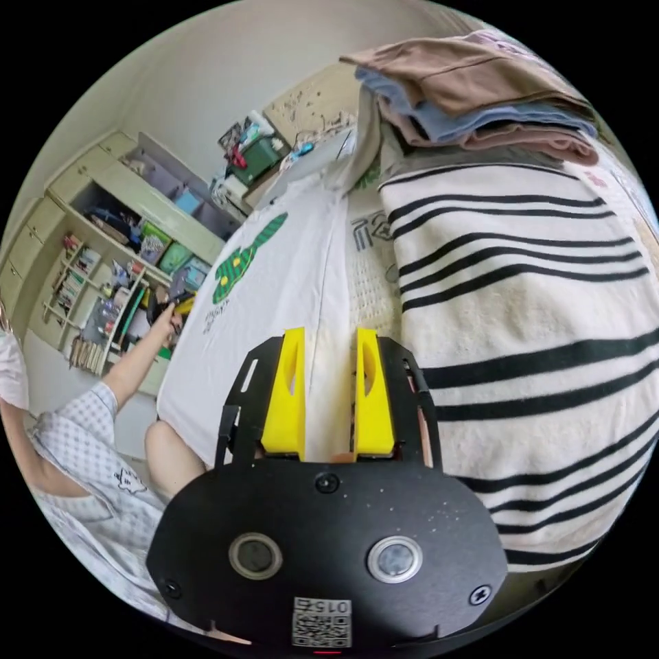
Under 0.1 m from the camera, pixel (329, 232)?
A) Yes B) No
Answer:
B
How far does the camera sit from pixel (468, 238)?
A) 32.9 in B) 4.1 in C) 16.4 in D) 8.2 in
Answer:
B
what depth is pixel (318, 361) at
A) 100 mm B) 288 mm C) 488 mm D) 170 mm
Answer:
D
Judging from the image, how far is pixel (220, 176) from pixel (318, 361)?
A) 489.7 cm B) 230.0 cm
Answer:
B
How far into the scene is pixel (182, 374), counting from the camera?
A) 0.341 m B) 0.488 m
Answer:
A
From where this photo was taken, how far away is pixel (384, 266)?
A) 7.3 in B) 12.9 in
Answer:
A
